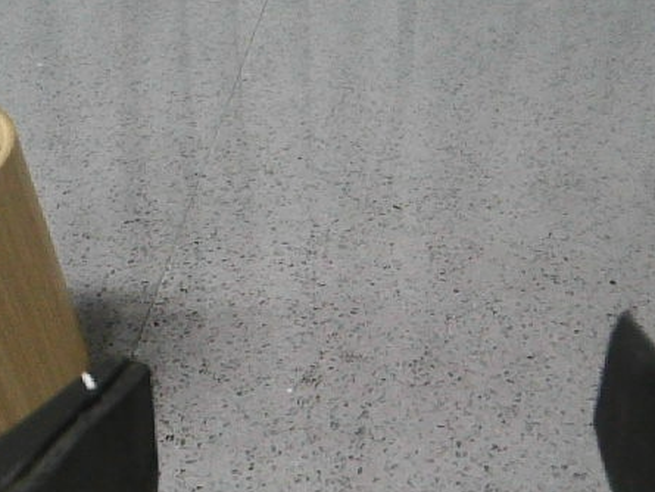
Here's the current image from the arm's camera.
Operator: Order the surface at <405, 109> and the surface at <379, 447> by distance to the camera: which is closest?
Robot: surface at <379, 447>
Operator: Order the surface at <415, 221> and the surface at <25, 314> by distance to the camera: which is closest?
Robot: surface at <25, 314>
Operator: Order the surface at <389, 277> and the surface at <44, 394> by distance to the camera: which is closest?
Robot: surface at <44, 394>
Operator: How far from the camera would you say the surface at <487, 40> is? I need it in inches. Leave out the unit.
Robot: 23.5
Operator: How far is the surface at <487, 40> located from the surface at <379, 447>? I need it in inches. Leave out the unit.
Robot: 15.8
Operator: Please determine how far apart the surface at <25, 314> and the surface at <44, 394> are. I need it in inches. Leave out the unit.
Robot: 1.6
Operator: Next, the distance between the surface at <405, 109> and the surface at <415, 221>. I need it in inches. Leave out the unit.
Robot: 5.0
